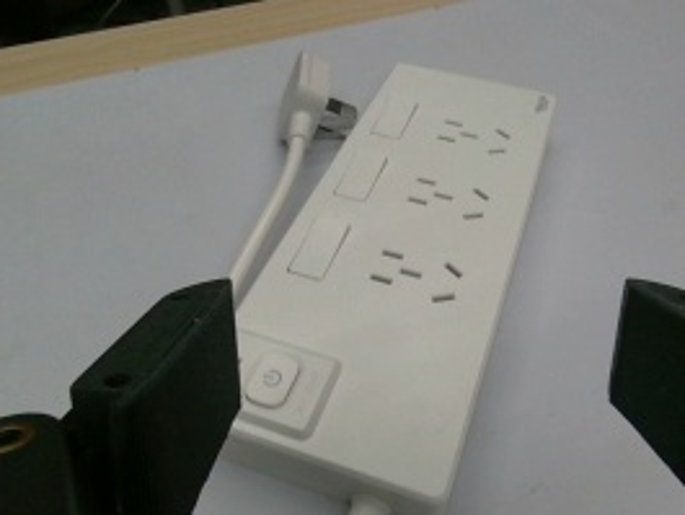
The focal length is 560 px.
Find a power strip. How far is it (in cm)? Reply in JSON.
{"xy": [368, 311], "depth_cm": 19.4}
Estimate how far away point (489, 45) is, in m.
0.351
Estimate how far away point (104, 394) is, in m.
0.069
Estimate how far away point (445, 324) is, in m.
0.192
